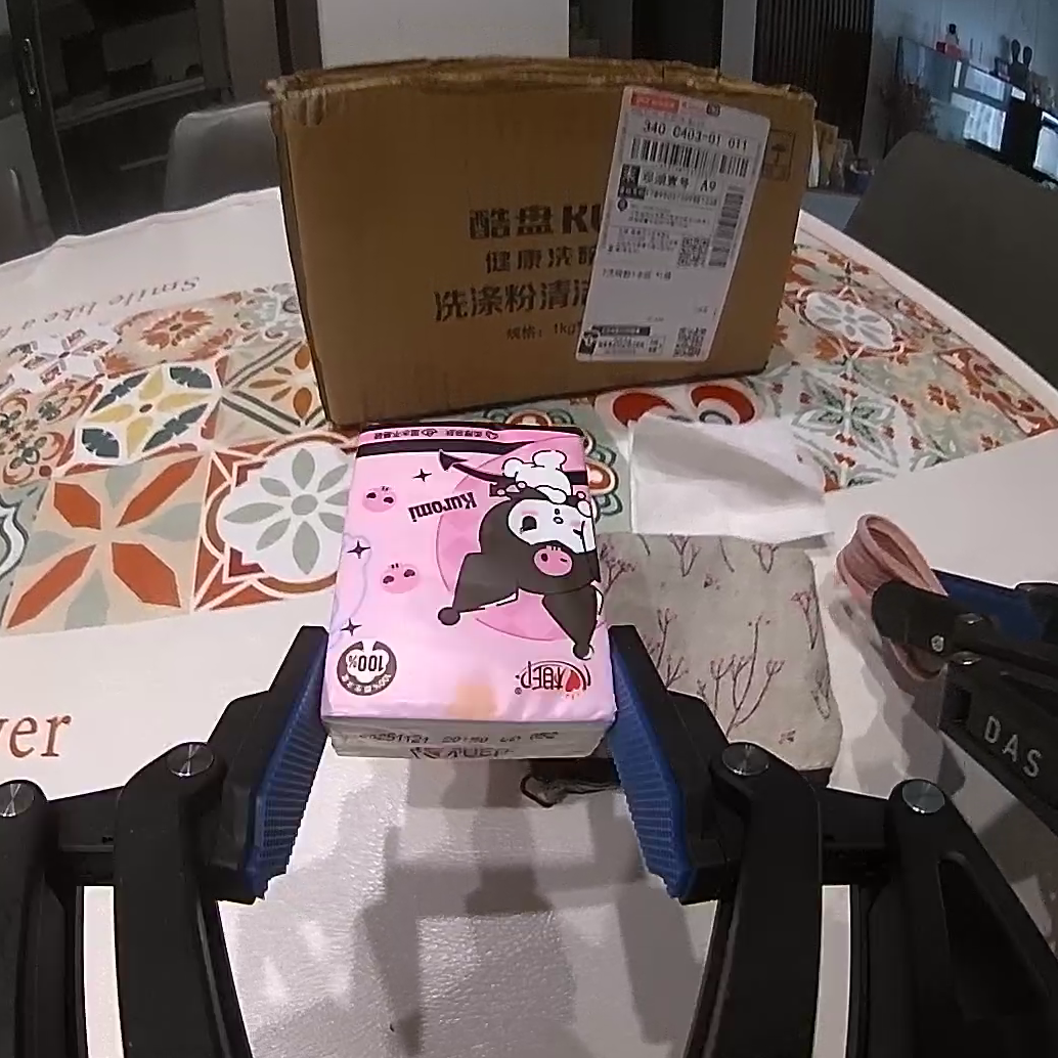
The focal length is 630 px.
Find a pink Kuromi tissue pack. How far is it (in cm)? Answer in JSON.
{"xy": [470, 642], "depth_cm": 10.7}
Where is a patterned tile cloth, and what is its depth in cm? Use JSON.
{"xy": [157, 461], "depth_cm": 27.5}
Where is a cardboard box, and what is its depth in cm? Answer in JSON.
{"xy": [441, 188], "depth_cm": 21.7}
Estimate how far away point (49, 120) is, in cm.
114.3
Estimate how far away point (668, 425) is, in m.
0.23
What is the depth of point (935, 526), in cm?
22.5
